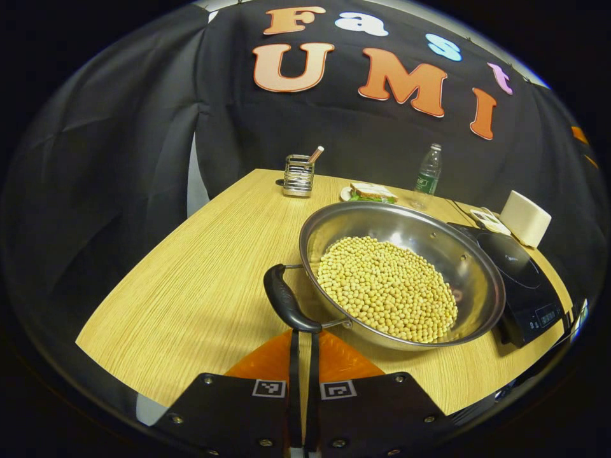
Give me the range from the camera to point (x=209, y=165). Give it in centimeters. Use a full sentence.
From the lens, point (x=209, y=165) is about 71.8cm away.
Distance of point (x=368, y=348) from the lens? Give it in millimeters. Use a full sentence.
From the viewpoint of this photo, point (x=368, y=348) is 166mm away.
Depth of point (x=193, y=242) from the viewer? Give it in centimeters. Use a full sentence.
Measured from the camera, point (x=193, y=242) is 28.2cm away.
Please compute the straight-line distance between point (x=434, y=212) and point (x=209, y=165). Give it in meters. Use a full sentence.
Measured in 3D, the distance from point (x=434, y=212) to point (x=209, y=165) is 0.844m.
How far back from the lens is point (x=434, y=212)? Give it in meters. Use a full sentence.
Point (x=434, y=212) lies at roughly 0.546m from the camera.
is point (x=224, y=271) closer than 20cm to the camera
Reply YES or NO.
NO
